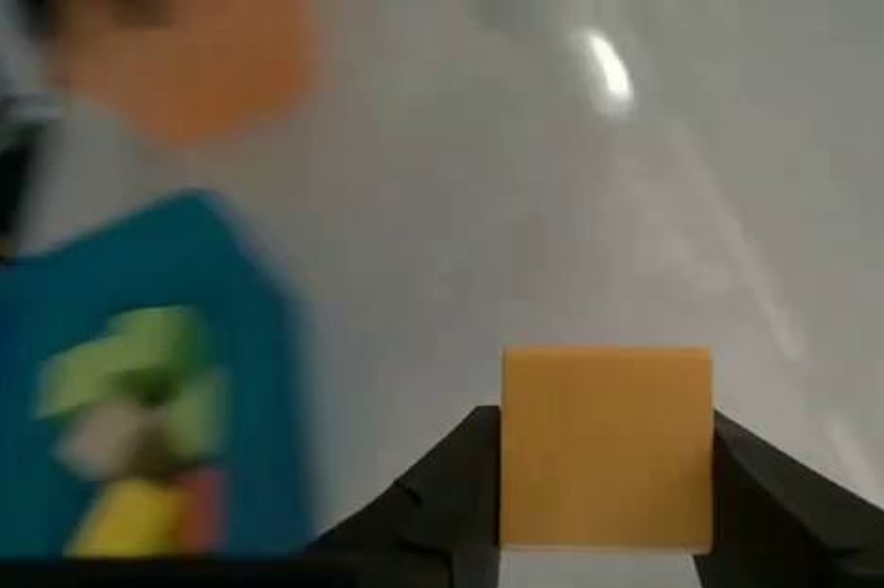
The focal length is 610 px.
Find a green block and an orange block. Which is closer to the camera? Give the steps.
Green block: pixel (196, 406), depth ~ 23.6 cm
Orange block: pixel (606, 444), depth ~ 8.6 cm
Compare the depths: 8.6 < 23.6
Answer: orange block
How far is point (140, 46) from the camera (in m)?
0.31
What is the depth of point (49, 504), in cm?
25.9
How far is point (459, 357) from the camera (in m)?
0.26
